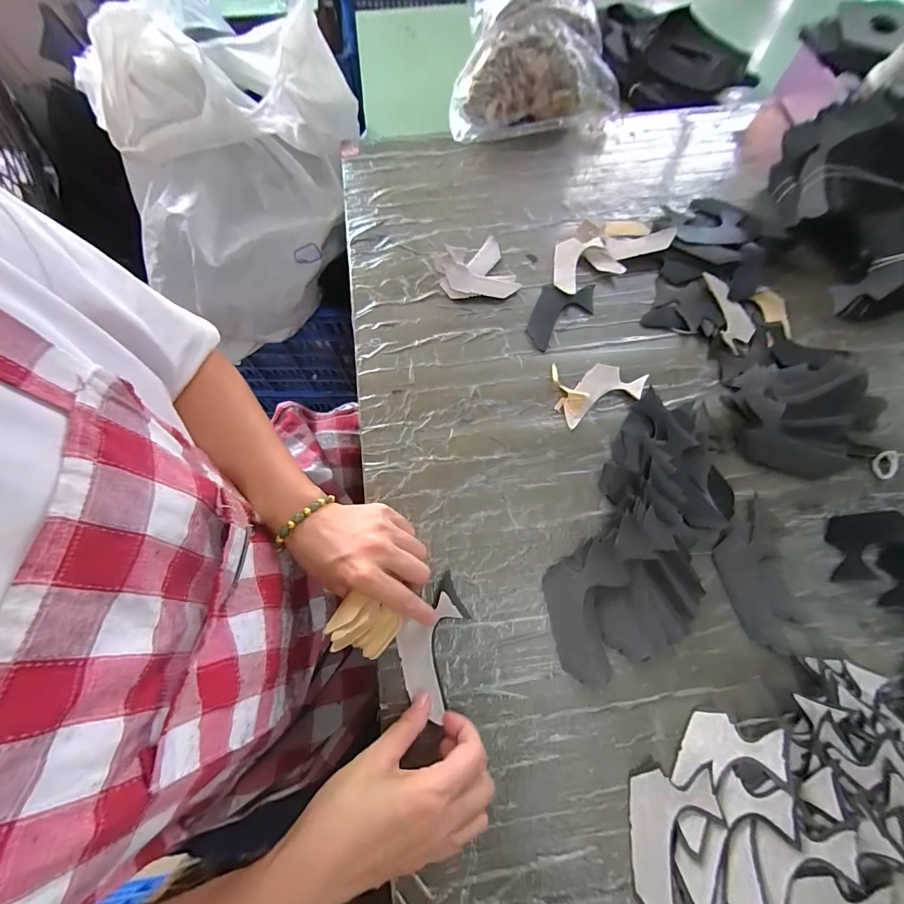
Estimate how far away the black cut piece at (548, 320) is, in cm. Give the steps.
Opposite edges: (528, 338), (593, 286)
Actual size: about 10.0 cm
Size in pixels = sqrt((593 - 528)^2 + (338 - 286)^2) = 83 px
Focal length: about 380 px
Distance from the camera = focal length * actual size / size in pixels = 380 * 10.0 / 83 = 45.8 cm
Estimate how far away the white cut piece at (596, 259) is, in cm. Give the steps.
Opposite edges: (553, 270), (625, 270)
Actual size: about 9.1 cm
Size in pixels = 625 - 553 = 72 px
Distance from the camera = focal length * actual size / size in pixels = 380 * 9.1 / 72 = 48.0 cm
